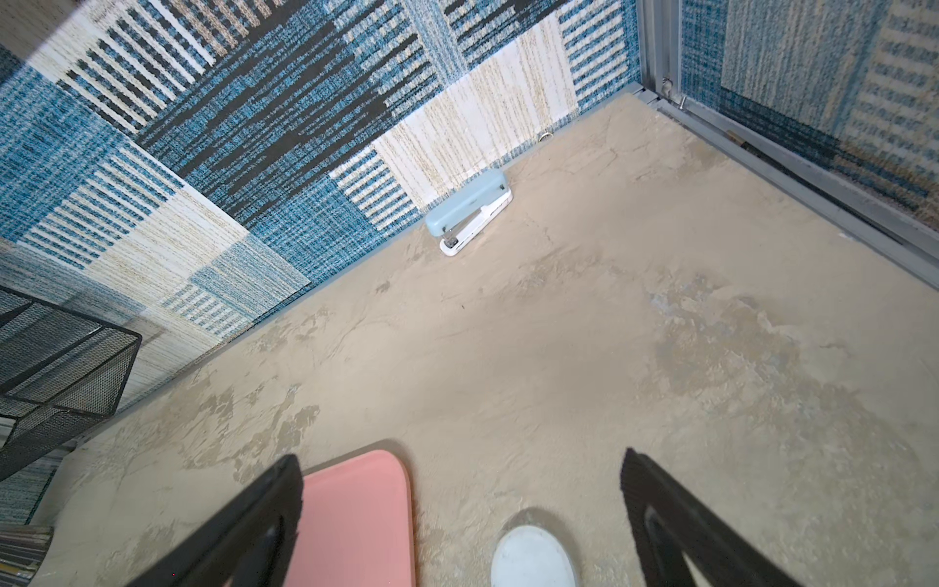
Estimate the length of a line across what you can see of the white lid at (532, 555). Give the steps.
Real size ≈ 4.9 cm
Edges: (493, 555), (569, 555)
Apparent size = 569 − 493 = 76 px
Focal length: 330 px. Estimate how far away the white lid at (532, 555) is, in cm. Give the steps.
Distance = focal length × real size / apparent size = 330 × 4.9 / 76 = 21.3 cm
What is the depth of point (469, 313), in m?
0.347
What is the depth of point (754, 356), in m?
0.216
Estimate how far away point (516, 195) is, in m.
0.409
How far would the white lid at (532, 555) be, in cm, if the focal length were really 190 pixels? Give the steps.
Distance = focal length × real size / apparent size = 190 × 4.9 / 76 = 12.3 cm
